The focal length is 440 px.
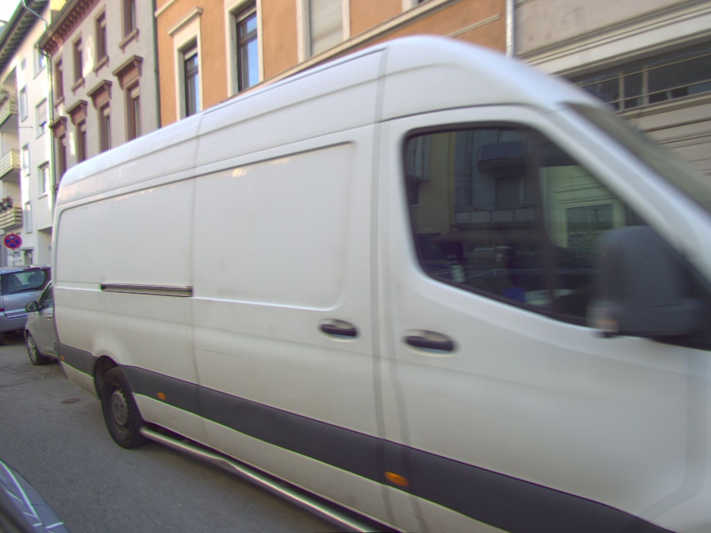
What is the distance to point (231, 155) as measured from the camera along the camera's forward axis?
2.67m

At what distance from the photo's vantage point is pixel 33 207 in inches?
874

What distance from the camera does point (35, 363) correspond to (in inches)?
295

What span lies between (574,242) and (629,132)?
36cm

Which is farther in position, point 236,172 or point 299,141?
point 236,172

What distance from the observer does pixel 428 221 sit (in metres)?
1.82

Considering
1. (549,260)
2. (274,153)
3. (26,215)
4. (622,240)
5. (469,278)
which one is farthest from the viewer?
(26,215)

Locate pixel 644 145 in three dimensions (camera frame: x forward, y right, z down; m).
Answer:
(1.32, 0.88, -0.36)

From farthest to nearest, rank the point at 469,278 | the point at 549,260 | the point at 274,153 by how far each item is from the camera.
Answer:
the point at 274,153 → the point at 469,278 → the point at 549,260

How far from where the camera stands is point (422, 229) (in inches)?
70.7

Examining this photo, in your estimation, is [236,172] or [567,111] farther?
[236,172]

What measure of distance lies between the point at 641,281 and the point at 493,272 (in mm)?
519

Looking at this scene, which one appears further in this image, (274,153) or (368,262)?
(274,153)

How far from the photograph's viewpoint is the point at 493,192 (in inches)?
59.0

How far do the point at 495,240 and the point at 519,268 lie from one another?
173 mm

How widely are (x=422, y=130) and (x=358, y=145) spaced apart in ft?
1.39

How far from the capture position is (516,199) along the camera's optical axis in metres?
1.60

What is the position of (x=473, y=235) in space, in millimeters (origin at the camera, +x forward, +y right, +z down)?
(1666, 446, -114)

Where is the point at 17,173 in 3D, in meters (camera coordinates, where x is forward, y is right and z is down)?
(24.00, -17.79, -4.80)

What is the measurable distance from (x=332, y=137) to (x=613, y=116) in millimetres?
1141

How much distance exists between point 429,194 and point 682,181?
2.83ft

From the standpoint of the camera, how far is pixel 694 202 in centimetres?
122

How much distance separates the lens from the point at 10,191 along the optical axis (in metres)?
26.6
